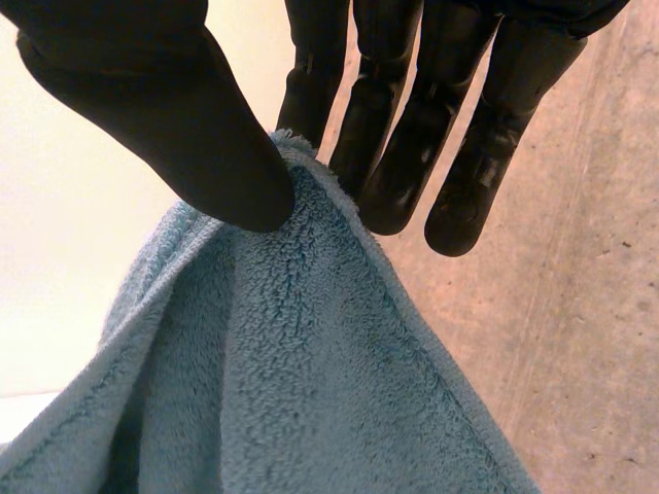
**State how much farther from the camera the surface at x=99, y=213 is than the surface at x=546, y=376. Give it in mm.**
83 millimeters

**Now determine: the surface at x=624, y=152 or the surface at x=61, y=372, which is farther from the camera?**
the surface at x=61, y=372

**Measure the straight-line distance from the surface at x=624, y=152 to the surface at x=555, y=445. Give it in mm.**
399 millimeters

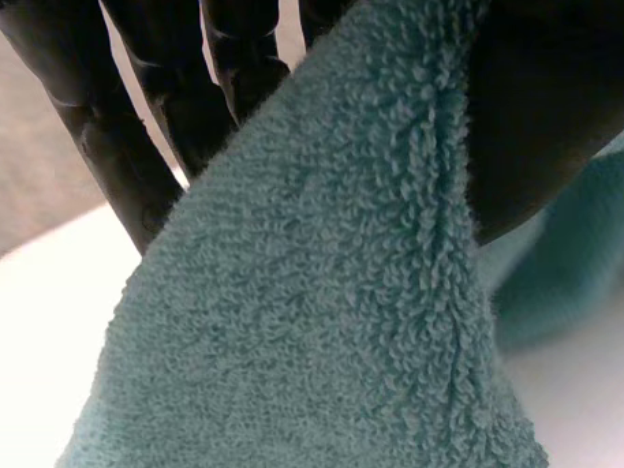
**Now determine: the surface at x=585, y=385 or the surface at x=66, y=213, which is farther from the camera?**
the surface at x=66, y=213

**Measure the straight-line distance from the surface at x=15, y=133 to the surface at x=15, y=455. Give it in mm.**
451 millimeters

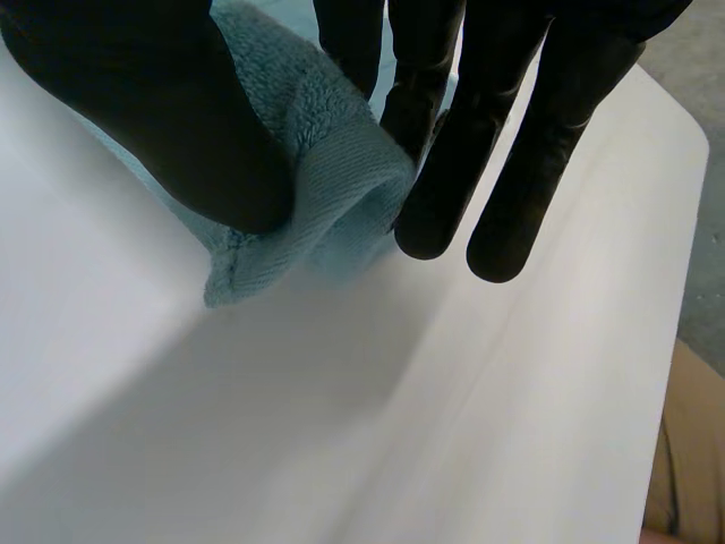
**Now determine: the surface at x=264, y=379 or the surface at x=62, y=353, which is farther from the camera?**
the surface at x=264, y=379

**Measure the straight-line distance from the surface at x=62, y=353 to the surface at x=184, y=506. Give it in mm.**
72 millimeters

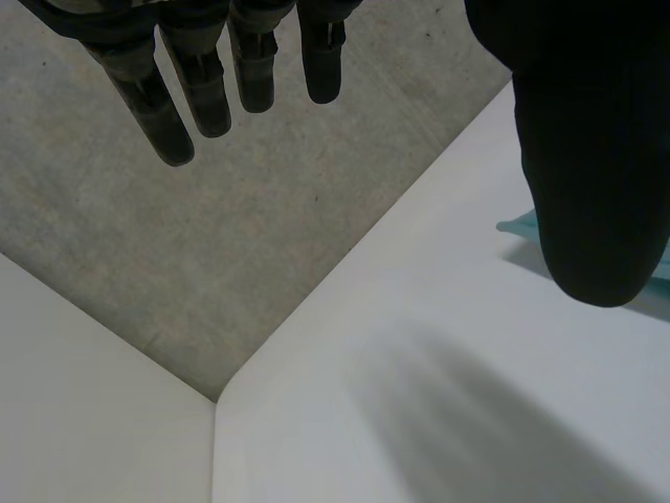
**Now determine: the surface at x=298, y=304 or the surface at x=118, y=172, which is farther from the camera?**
the surface at x=298, y=304

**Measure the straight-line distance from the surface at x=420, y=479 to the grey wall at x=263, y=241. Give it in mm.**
433 millimeters

